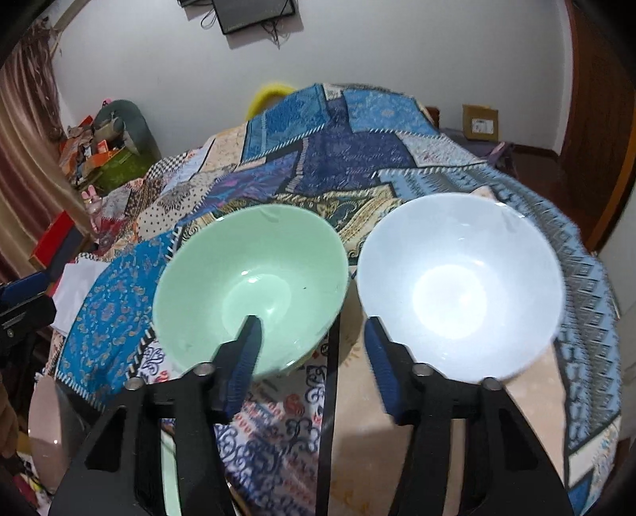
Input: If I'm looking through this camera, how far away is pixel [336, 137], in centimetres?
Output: 42.9 cm, roughly.
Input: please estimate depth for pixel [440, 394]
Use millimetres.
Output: It's 61 mm away.
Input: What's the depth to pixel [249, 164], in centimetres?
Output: Looks like 55.6 cm.
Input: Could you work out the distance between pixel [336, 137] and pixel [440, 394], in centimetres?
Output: 46.6 cm or so.
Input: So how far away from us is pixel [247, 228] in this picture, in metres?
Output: Around 0.207 m.
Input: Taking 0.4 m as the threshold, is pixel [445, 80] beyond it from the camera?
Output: yes
